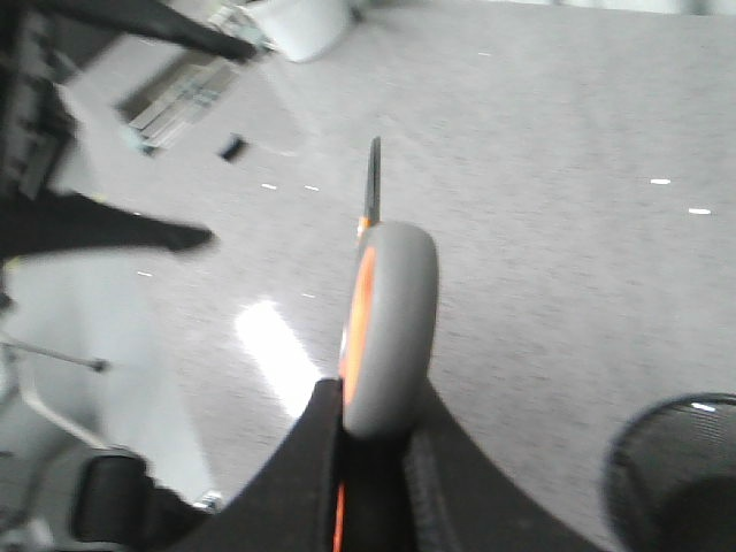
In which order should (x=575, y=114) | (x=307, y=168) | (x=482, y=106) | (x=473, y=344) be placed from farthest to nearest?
(x=307, y=168), (x=482, y=106), (x=575, y=114), (x=473, y=344)

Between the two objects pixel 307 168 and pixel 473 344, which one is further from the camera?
pixel 307 168

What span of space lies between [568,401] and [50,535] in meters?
0.417

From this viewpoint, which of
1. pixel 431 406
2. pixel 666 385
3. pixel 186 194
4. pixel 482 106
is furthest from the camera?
pixel 186 194

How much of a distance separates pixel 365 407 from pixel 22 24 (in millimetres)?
196

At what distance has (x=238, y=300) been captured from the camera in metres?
0.642

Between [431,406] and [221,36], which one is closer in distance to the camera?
[431,406]

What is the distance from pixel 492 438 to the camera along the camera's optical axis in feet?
1.274

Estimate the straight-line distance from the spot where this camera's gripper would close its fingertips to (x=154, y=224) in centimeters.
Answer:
14.7

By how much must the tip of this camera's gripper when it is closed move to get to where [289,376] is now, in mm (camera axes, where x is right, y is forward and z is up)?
(-78, 406, -73)

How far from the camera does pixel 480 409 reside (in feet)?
1.334

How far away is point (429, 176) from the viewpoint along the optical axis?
0.611 meters

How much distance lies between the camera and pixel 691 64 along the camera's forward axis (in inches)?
20.52

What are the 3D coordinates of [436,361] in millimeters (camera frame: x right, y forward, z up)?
(51, 452, -78)

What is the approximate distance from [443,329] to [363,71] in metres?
0.536

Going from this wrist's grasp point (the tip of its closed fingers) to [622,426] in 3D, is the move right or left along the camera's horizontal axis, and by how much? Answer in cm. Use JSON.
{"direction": "right", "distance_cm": 15.4}

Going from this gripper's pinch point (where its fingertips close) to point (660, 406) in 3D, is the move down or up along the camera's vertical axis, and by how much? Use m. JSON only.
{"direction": "down", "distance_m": 0.032}

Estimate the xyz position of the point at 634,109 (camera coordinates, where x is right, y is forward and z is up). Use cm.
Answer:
(24.1, 52.2, 14.2)

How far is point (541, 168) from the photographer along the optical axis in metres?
0.533

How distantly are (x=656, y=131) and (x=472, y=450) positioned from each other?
49.0 centimetres

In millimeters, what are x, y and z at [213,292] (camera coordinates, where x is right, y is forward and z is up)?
(-191, 678, -34)

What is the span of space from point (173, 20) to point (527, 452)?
1.049ft

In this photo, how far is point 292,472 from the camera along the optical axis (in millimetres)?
78

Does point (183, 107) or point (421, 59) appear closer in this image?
point (421, 59)

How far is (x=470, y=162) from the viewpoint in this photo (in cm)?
59.0

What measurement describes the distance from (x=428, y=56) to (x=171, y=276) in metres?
0.463

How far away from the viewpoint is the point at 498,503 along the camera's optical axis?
69mm
